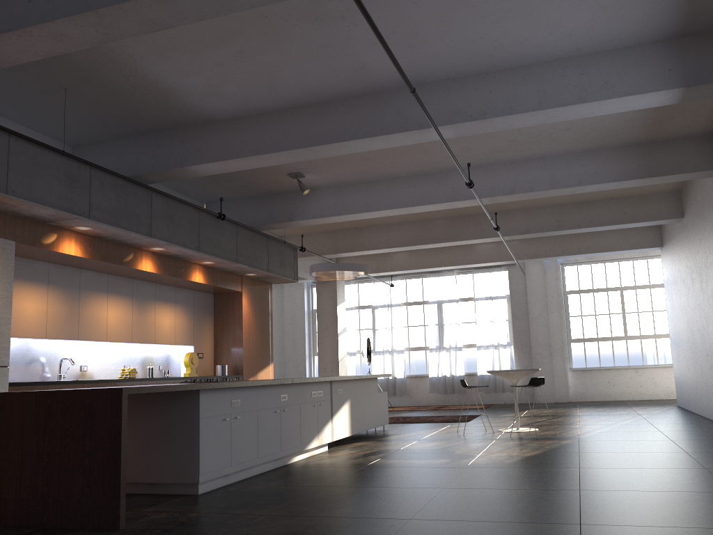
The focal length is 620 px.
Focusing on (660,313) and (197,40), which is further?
(660,313)

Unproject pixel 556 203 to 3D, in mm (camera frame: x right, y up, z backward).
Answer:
(3235, 1449, -11473)

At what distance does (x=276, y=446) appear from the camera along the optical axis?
264 inches

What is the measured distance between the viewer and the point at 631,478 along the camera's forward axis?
530cm

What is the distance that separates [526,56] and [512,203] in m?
5.53

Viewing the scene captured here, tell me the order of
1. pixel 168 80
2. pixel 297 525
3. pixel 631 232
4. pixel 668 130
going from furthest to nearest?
pixel 631 232
pixel 668 130
pixel 168 80
pixel 297 525

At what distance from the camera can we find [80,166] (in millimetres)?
6483

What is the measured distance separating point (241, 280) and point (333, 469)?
481cm

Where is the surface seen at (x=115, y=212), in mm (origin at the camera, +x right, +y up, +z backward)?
(-3006, 766, -6927)

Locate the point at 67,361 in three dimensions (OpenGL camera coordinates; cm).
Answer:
(-394, -101, -773)

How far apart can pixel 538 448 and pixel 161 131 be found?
5951mm

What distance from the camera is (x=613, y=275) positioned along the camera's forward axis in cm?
1673

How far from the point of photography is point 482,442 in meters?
8.36

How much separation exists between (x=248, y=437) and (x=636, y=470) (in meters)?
3.70

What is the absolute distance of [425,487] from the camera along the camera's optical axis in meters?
5.25

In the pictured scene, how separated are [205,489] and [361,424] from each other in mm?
4072

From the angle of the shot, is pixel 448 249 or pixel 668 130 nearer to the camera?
pixel 668 130

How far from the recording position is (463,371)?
17.2 meters

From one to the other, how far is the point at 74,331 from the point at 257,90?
3.76m

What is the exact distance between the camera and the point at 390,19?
5276 millimetres

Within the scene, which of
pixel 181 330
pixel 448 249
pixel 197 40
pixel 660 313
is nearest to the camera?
pixel 197 40

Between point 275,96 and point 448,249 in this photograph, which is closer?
point 275,96

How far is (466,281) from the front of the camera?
1774cm
